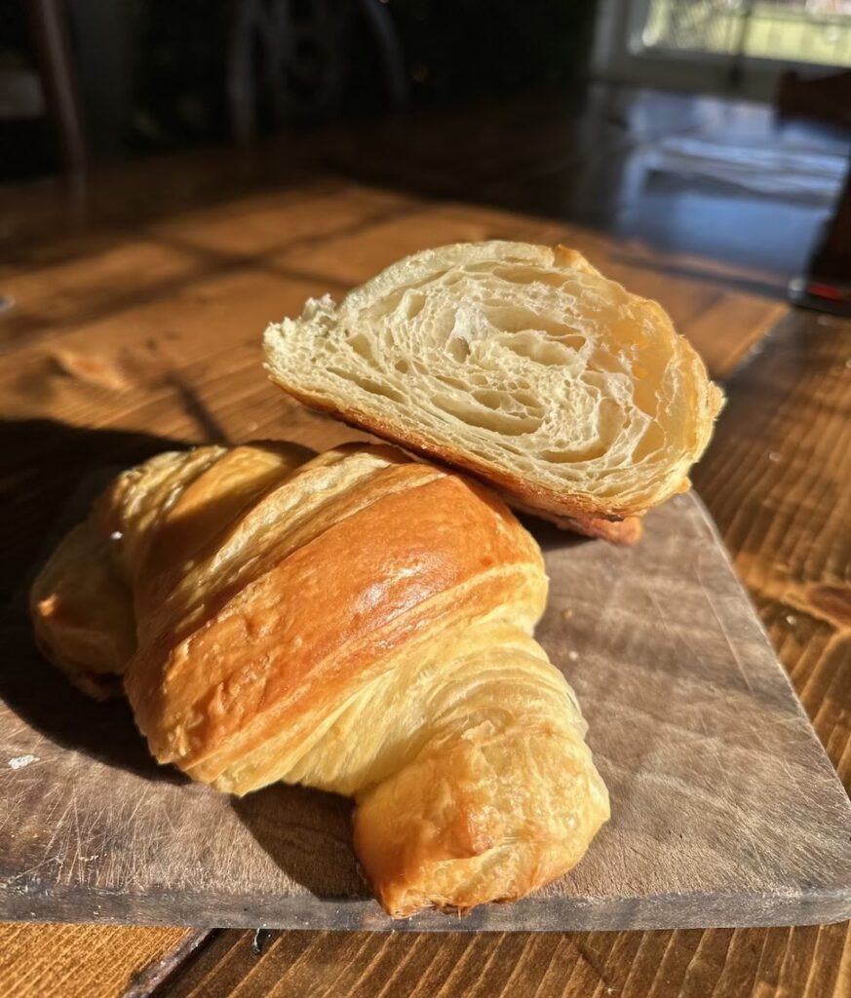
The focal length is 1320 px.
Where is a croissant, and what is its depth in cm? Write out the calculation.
Pixel: (338, 655)
Edge pixels: (95, 507), (605, 819)
Span in the image = sqrt((605 - 95)^2 + (819 - 507)^2) = 598 px
Actual span ≈ 12.5 cm
Distance from the camera = focal length * actual span / span in the image = 1320 * 12.5 / 598 = 27.6 cm
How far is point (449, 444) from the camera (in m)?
0.303
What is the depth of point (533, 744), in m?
0.266
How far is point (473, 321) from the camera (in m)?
0.329
